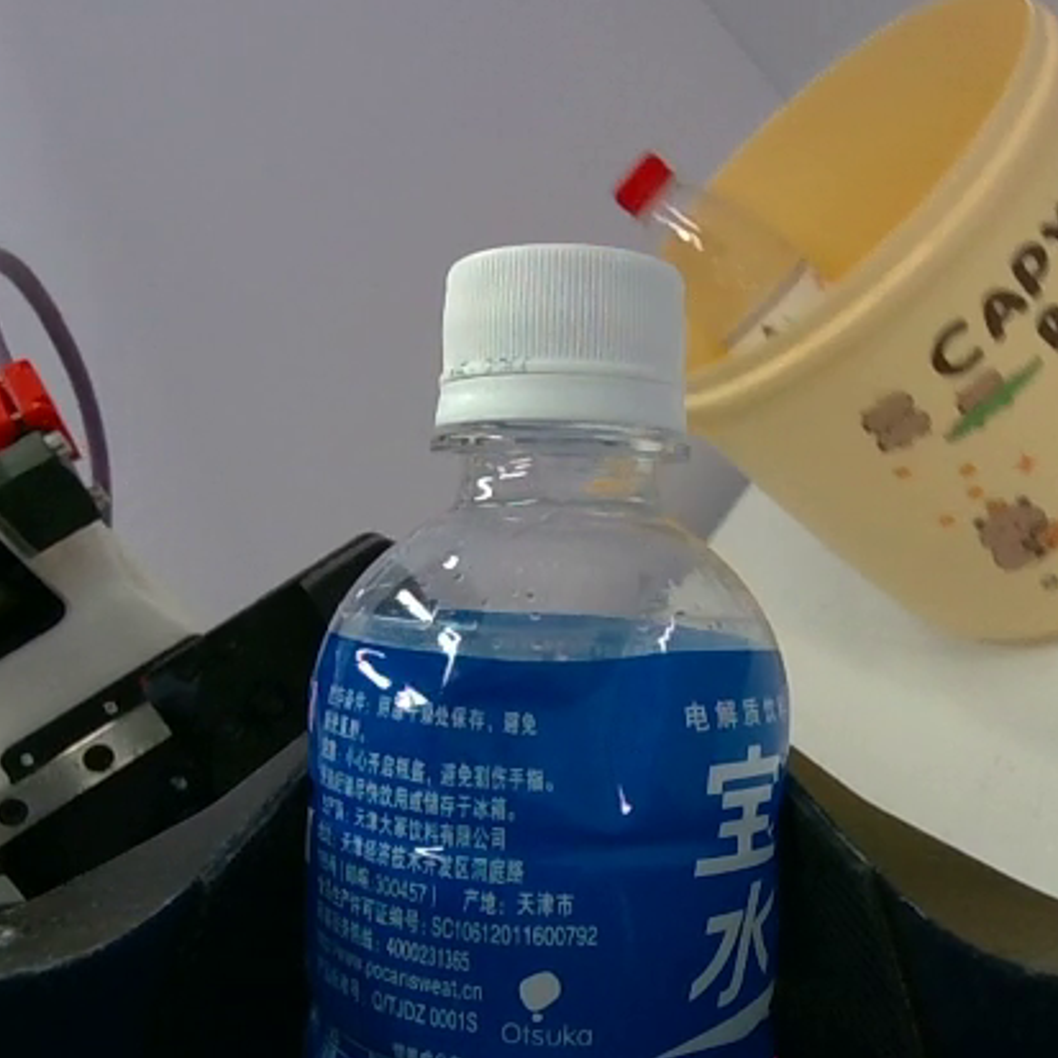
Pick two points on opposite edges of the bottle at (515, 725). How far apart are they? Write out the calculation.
Physical size: about 5.1 cm
Opposite edges: (311, 722), (784, 729)
Apparent size = sqrt((784 - 311)^2 + (729 - 722)^2) = 473 px
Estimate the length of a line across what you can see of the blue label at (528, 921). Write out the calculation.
Physical size: about 3.5 cm
Opposite edges: (311, 919), (774, 925)
Apparent size = sqrt((774 - 311)^2 + (925 - 919)^2) = 463 px
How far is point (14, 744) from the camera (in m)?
0.206
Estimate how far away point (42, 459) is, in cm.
19.8
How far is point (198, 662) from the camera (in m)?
0.204
